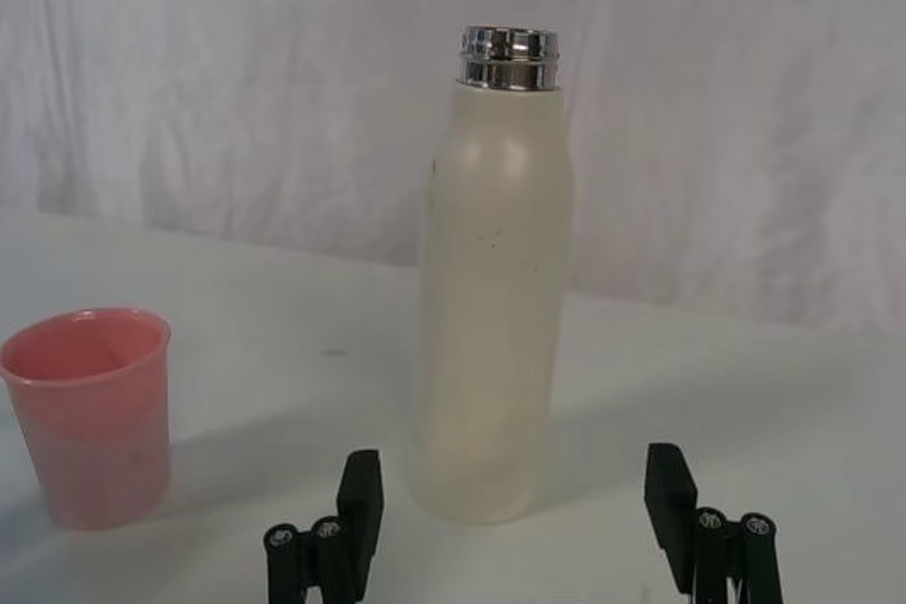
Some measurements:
Checking: how far is the pink cup lid at pixel column 87, row 415 from the cream-white thermos at pixel column 498, row 310? (in cm) Leave out the unit.
Answer: 17.5
Guess how far the pink cup lid at pixel column 87, row 415 is from the lens. (in cm) Leave out the unit.
Answer: 27.3
What is the length of the pink cup lid at pixel column 87, row 415 at its widest or tallest, whichever is longer? (in cm) Leave out the unit.
Answer: 10.0
